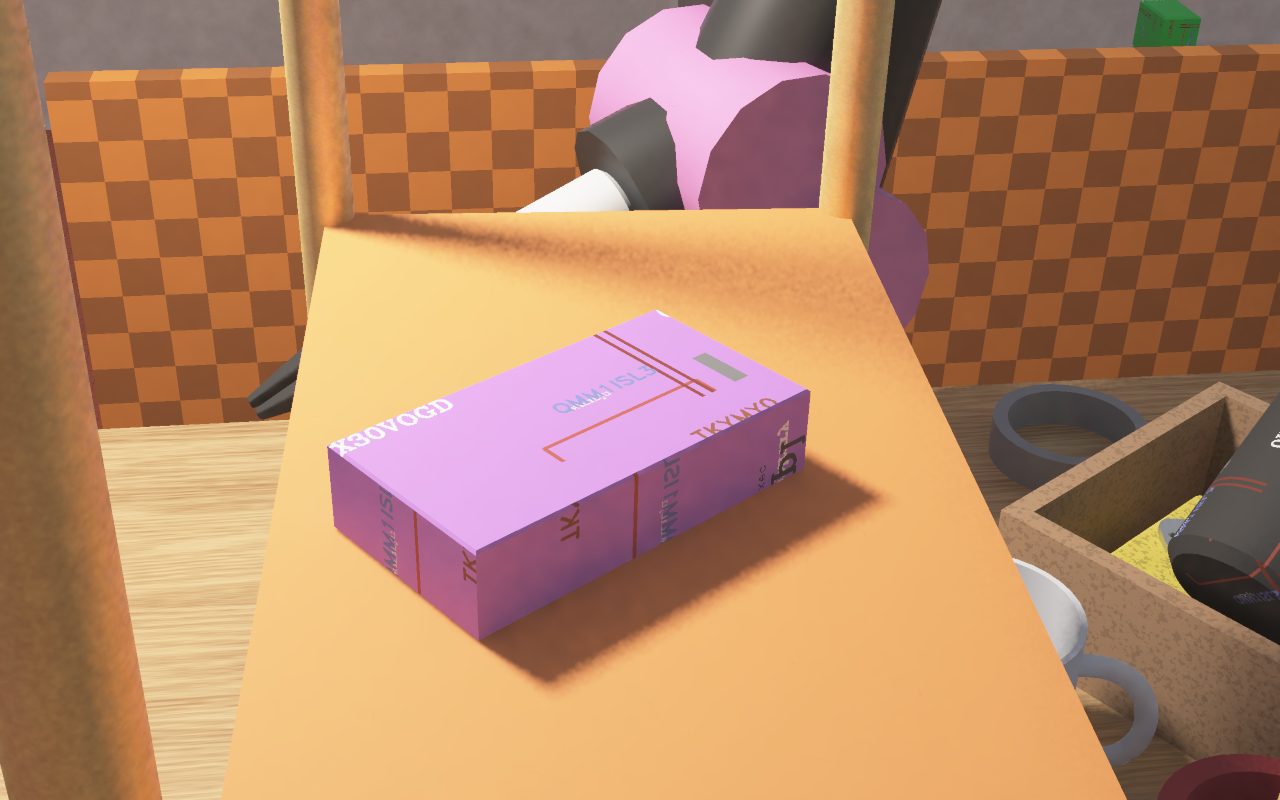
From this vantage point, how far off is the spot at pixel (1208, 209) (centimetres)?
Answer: 118.7 cm
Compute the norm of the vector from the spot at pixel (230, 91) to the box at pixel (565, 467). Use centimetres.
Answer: 70.8 cm
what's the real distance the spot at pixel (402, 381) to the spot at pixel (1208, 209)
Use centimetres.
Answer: 85.3 cm
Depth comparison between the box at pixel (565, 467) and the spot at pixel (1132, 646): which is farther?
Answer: The spot at pixel (1132, 646)
